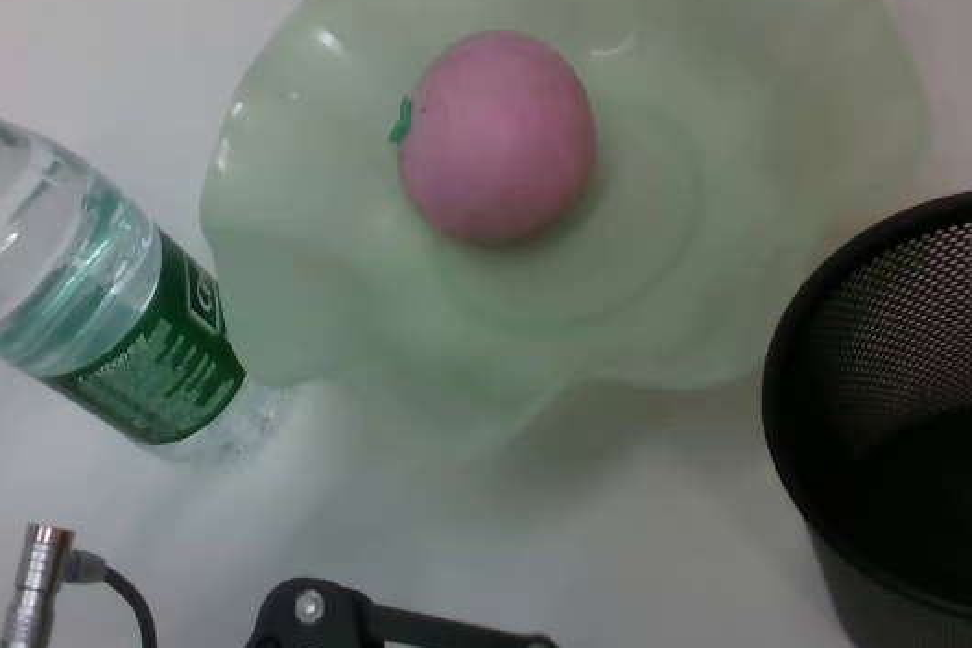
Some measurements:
### Tell me the width of the pink peach in the real world.
a. 4.7 in b. 9.5 in c. 19.2 in d. 2.3 in
d

### The green fruit plate — depth?
a. 13.8 in b. 5.8 in c. 9.0 in d. 3.8 in
a

### I need the actual distance from the green fruit plate @ (751, 48) to the pink peach @ (498, 139), not the on-screen one.
a. 1.3 in b. 0.8 in c. 2.1 in d. 3.4 in
d

